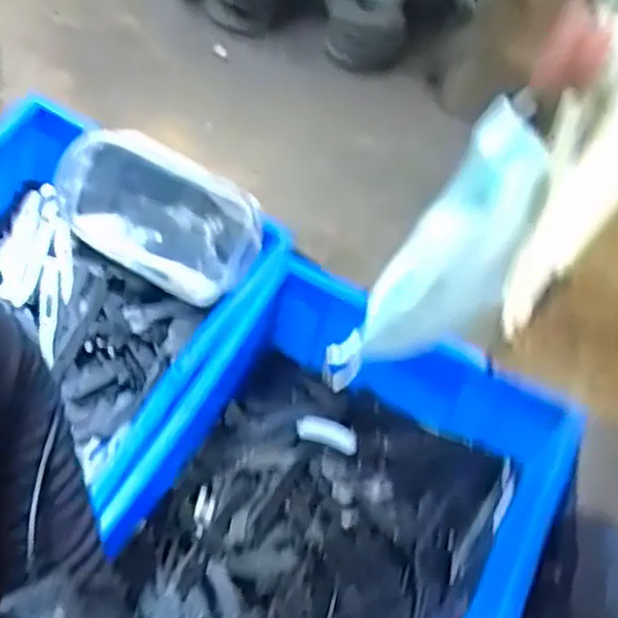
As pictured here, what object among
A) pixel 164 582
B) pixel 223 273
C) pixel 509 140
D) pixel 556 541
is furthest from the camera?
pixel 223 273

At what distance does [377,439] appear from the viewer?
732 mm

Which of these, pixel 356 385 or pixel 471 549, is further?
pixel 356 385

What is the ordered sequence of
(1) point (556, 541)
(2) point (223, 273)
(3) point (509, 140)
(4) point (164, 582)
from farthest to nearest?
(2) point (223, 273) → (1) point (556, 541) → (4) point (164, 582) → (3) point (509, 140)

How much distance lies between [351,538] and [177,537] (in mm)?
149

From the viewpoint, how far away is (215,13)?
2134 millimetres

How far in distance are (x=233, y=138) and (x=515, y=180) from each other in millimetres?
1644

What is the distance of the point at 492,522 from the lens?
699 millimetres

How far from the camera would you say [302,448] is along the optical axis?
727 millimetres

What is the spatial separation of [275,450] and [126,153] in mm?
312

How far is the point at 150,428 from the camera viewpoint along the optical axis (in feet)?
1.90

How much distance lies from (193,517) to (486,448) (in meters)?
0.28

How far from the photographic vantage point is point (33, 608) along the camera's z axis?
29.9cm

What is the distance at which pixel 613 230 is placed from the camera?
28.8 centimetres

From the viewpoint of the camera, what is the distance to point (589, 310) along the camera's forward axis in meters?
0.32

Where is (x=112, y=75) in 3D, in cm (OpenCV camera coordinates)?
(-51.4, -60.0, 200.0)

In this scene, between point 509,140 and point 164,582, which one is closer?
point 509,140

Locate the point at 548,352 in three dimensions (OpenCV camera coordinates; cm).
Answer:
(9.5, 1.9, 33.9)

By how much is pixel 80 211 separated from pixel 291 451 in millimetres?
306

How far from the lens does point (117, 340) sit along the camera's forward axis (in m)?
0.74

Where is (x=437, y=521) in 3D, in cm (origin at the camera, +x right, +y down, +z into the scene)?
(10.9, 18.7, 69.0)

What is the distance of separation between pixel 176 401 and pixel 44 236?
28.9 cm

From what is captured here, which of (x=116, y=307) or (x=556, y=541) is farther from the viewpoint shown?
(x=116, y=307)
